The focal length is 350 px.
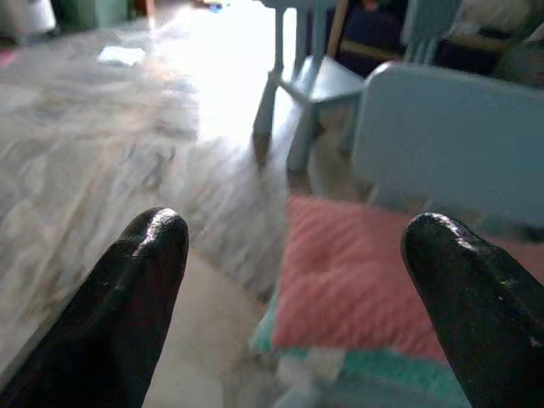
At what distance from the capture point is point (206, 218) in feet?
3.540

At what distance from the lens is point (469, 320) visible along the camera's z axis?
0.073m

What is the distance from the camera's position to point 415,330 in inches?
16.47

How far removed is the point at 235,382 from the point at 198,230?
43.6cm

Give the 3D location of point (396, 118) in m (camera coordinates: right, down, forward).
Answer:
(0.176, -0.125, 0.497)

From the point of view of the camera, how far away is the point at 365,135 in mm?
522

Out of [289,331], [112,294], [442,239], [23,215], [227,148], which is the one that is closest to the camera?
[112,294]

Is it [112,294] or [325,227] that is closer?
[112,294]

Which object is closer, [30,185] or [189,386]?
[189,386]

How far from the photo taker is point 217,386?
30.76 inches

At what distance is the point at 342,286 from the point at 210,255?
60.4cm

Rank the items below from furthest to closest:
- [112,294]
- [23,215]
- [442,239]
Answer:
[23,215] → [442,239] → [112,294]

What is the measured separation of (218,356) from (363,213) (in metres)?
0.518

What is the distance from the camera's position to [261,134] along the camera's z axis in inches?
56.26

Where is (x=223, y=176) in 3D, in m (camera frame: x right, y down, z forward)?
(-0.179, -0.104, 1.225)

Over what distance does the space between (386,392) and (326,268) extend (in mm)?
200

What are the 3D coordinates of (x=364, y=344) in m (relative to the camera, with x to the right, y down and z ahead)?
(0.111, 0.171, 0.428)

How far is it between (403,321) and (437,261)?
1.235ft

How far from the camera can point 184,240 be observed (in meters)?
0.101

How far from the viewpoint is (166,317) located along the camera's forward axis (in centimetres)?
8.9

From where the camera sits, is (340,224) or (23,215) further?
(23,215)

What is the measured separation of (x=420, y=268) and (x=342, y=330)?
0.363 metres

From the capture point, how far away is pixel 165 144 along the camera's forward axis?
1306 mm
